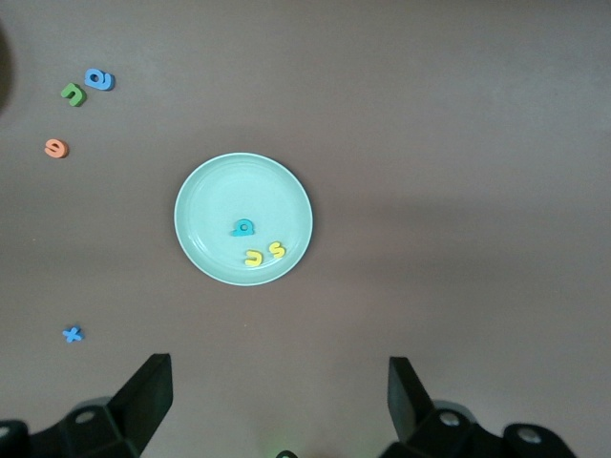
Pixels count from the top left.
> gripper axis vs the blue plate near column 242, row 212: inside 0.04 m?
no
> What's the approach-axis offset to the blue plate from the fingertips?
0.40 m
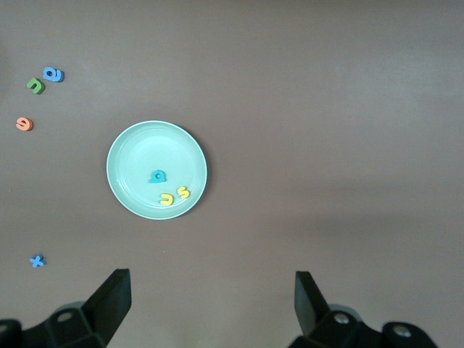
> What's the approach-axis offset to the blue plate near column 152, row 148 from the fingertips?
0.41 m
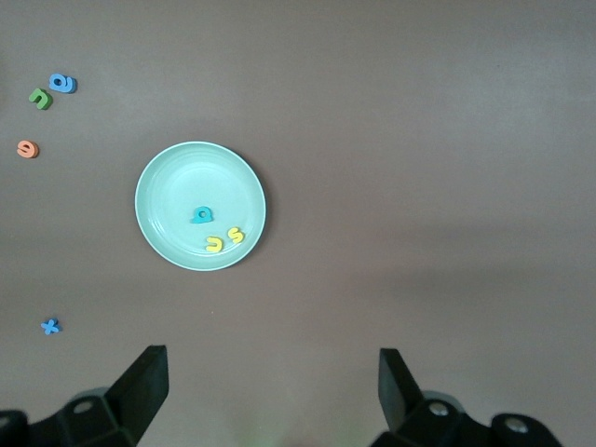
> What's the approach-axis offset to the blue plate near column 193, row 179 from the fingertips?
0.40 m
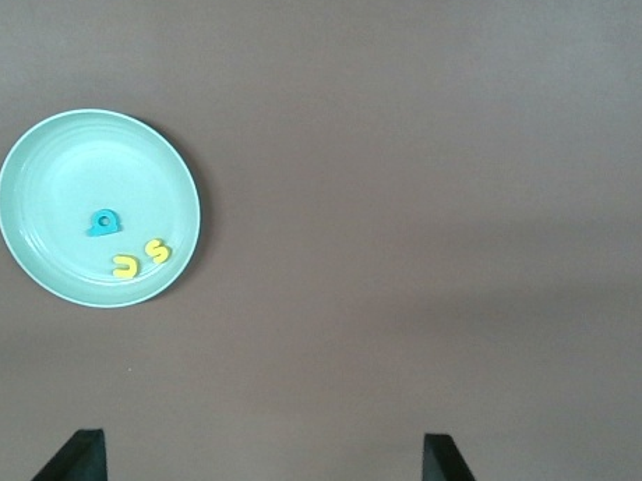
> What's the approach-axis offset to the blue plate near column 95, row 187 from the fingertips?
0.39 m
